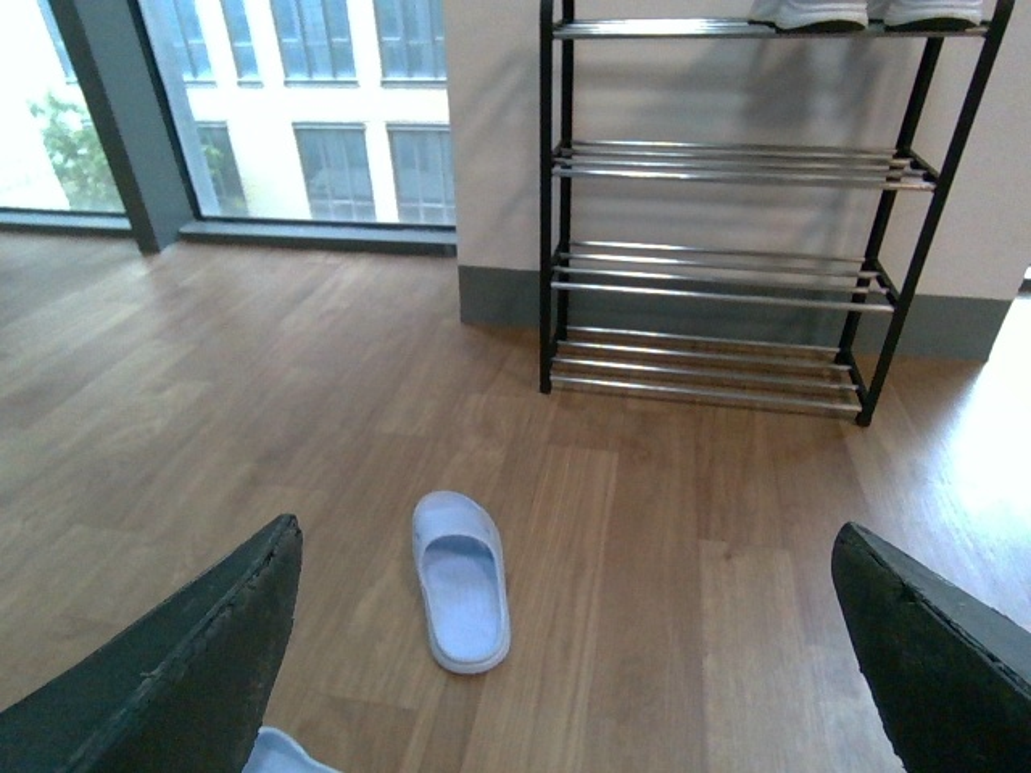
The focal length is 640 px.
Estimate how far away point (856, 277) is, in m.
1.10
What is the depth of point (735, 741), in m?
0.60
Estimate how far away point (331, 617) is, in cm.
72.4
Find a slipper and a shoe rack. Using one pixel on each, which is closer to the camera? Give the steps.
Slipper: at (456, 540), depth ≈ 78.4 cm
Shoe rack: at (638, 361), depth ≈ 118.4 cm
Depths: 78.4 < 118.4
Answer: slipper
